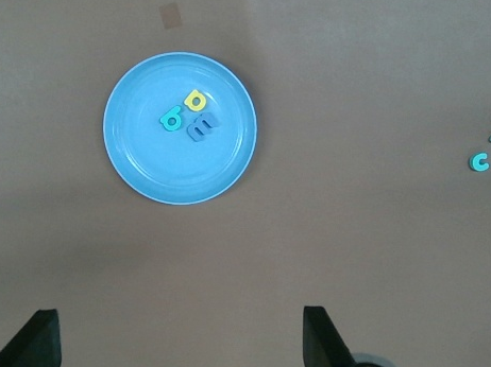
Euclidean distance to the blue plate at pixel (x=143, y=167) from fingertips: 403 millimeters.
